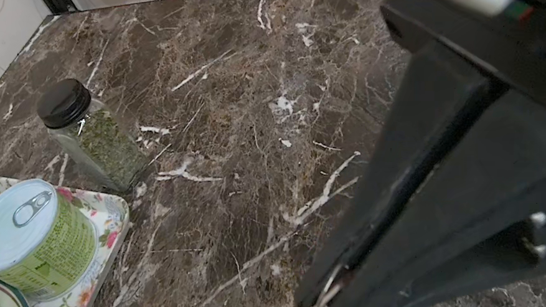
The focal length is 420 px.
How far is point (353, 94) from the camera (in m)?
0.407
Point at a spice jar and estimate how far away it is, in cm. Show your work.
Location: (90, 132)
Opposite edges: (62, 81), (124, 191)
Apparent size = √((124 − 62)² + (191 − 81)²) = 126 px
Real size ≈ 11.3 cm
Distance from the camera = focal length × real size / apparent size = 420 × 11.3 / 126 = 37.7 cm
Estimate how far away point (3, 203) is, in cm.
34.7
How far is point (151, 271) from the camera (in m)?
0.346
